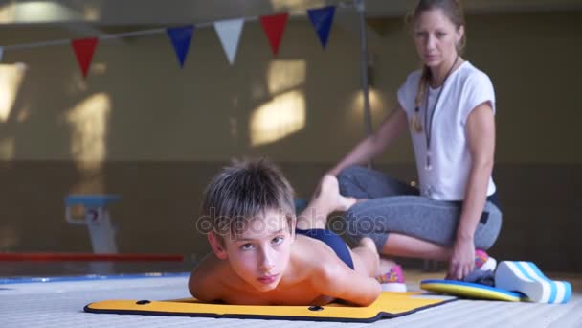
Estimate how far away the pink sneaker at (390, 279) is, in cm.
279.7
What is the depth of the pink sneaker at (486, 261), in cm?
270.7
